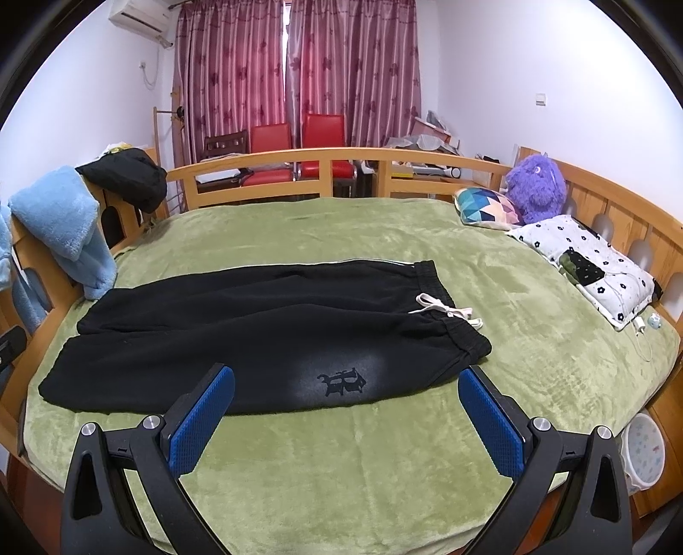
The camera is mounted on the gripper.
(1) Can you see a patterned cushion? Answer yes or no.
Solution: yes
(2) what is distance of the purple plush toy to the camera
Solution: approximately 94.8 cm
(3) How far does the camera sit from the dark logo?
Solution: approximately 38.3 cm
